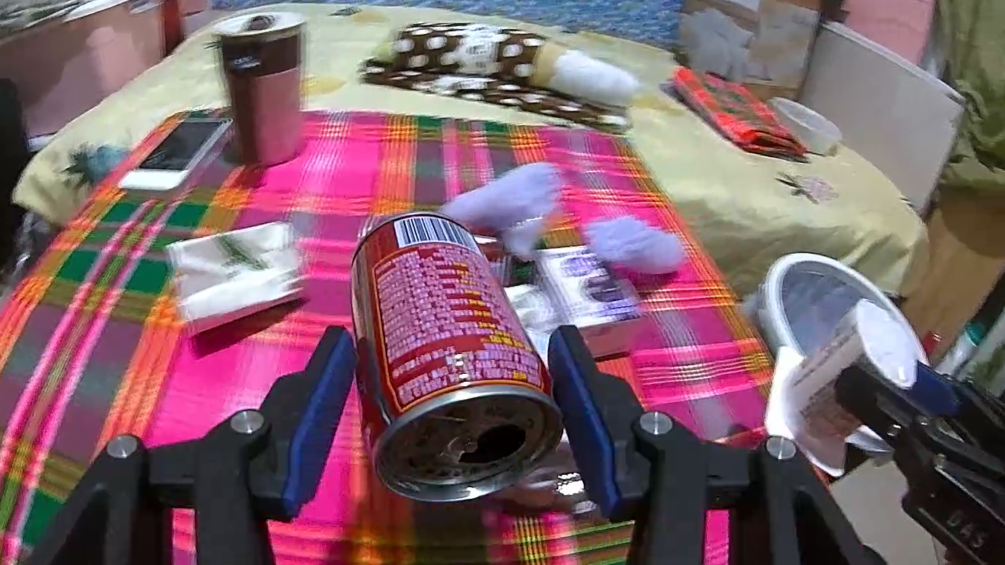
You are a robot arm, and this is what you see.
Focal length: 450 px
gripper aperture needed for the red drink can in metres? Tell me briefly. 0.041 m wide.
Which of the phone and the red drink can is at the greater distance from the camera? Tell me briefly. The phone.
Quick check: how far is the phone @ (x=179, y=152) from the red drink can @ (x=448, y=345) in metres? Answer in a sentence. That's roughly 0.411 m.
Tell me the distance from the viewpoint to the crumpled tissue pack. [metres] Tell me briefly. 0.241 m, roughly.
